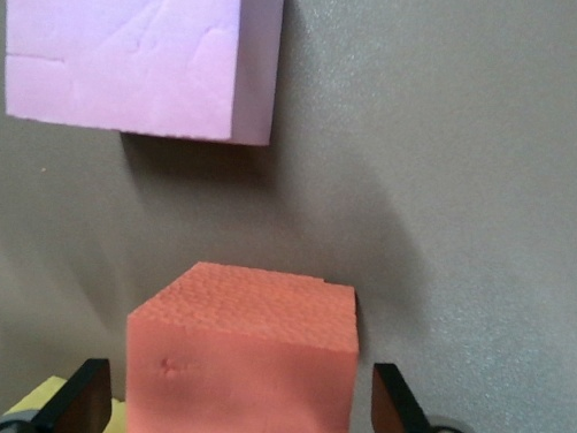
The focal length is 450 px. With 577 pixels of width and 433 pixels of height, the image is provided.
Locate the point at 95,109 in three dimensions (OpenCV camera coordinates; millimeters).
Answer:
(-47, -26, 106)

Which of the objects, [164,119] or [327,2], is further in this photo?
[327,2]

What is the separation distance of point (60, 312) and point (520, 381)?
18.1 centimetres

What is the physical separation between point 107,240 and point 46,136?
0.157 feet

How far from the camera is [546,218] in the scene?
0.154m

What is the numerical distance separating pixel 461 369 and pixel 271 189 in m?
0.095

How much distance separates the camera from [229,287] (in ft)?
0.474

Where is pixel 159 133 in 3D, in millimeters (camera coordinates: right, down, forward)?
(-31, -20, 105)

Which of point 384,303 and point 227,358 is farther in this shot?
point 384,303

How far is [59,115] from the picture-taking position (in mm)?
108

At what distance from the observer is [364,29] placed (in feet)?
0.503

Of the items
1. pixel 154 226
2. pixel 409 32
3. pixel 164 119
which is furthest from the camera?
pixel 154 226

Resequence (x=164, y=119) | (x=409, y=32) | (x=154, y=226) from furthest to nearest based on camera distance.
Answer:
1. (x=154, y=226)
2. (x=409, y=32)
3. (x=164, y=119)

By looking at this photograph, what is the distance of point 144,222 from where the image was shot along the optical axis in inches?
6.77

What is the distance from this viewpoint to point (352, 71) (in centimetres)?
15.6

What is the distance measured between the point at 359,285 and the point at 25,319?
0.141 metres

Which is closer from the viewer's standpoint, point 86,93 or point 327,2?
point 86,93

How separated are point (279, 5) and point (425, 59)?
0.172 feet

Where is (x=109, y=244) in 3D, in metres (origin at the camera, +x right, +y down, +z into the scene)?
(-0.072, 0.011, 0.175)

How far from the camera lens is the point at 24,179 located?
17.6cm

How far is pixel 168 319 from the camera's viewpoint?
0.114m

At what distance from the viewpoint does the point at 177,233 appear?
0.561 ft

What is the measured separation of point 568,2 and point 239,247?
136 millimetres
